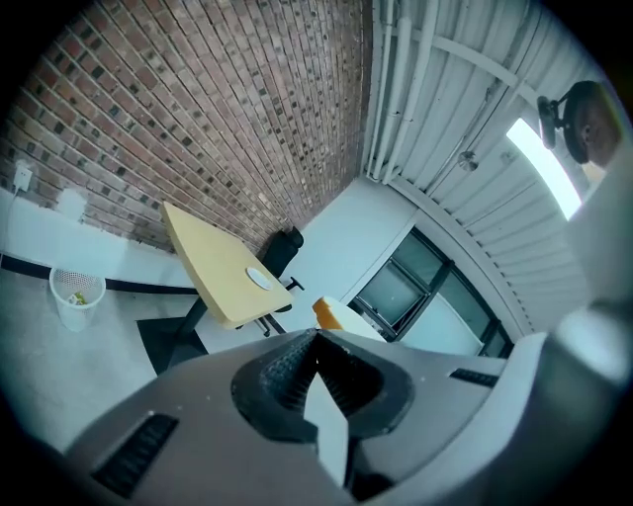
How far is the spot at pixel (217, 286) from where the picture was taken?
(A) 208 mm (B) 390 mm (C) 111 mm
(B) 390 mm

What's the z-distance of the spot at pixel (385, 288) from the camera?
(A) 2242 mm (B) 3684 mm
(A) 2242 mm

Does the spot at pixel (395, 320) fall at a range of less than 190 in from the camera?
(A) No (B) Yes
(B) Yes

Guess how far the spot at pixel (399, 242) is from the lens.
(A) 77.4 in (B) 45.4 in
(A) 77.4 in

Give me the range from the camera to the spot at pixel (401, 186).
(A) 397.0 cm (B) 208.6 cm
(B) 208.6 cm

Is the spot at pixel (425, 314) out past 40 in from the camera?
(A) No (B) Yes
(B) Yes

